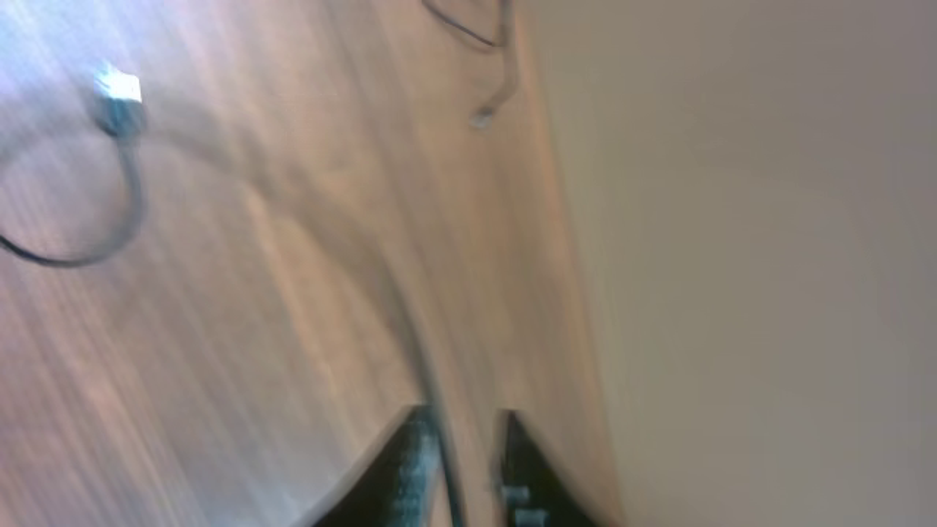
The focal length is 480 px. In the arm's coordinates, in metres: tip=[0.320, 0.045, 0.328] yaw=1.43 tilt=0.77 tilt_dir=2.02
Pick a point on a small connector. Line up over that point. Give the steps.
Small connector: at (119, 97)
Spot straight below the gripper: (183, 285)
Error right in the image ≈ -0.038 m
Error up in the image ≈ 0.136 m
Image right, in the arm's axes = (cos(yaw), sin(yaw)) = (cos(1.43), sin(1.43)) = (0.140, 0.990)
Image up, in the arm's axes = (-sin(yaw), cos(yaw)) = (-0.990, 0.140)
Move = error right * image right + error up * image up = -0.038 * (0.140, 0.990) + 0.136 * (-0.990, 0.140) = (-0.140, -0.019) m
Goal = tip + move = (0.320, 0.045) + (-0.140, -0.019) = (0.180, 0.026) m
Length of the move = sqrt((-0.140)^2 + (-0.019)^2) = 0.141 m
Lined up before the move (within 0.02 m)? 0.141 >= 0.02, so no
